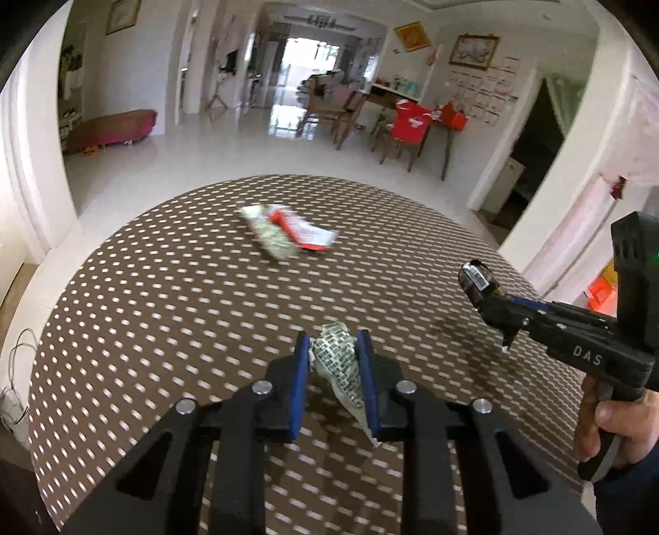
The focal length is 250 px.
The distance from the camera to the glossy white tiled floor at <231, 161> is 192.6 cm.
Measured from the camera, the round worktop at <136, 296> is 15.3 cm away.
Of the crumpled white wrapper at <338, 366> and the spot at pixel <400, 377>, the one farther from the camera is the crumpled white wrapper at <338, 366>.
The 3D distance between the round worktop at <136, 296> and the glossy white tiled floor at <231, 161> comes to 216.3 cm.
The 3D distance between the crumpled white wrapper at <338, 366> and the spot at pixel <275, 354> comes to 5.6 cm.
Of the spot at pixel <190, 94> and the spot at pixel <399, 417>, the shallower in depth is the spot at pixel <399, 417>.
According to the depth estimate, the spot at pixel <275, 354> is 15.5 cm from the camera.
